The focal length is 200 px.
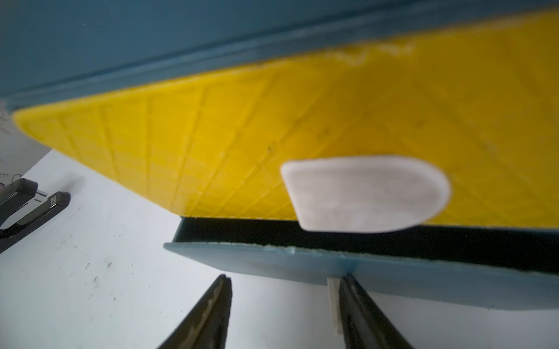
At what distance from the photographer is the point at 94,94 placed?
0.044 m

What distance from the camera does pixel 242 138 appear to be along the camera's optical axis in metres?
0.045

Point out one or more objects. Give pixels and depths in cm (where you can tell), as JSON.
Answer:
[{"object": "white handle", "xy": [366, 194]}, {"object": "bottom drawer", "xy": [424, 281]}, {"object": "yellow drawer", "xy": [302, 121], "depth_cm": 4.0}]

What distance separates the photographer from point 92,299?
0.581 ft

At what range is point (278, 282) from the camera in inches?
5.81

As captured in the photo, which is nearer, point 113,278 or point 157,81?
point 157,81

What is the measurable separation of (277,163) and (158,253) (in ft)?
0.632

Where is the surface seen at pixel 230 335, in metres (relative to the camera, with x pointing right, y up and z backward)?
(-0.035, -0.106, -0.137)

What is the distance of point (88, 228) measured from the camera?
0.224m

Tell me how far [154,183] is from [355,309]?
87 mm

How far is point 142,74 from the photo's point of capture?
0.131 feet

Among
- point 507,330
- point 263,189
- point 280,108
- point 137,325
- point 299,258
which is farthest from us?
point 137,325

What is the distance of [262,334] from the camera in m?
0.133

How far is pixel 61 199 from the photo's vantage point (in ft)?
0.823

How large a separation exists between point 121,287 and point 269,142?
8.62 inches

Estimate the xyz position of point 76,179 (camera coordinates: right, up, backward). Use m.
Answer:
(-0.291, -0.008, -0.279)

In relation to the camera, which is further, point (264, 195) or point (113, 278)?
point (113, 278)
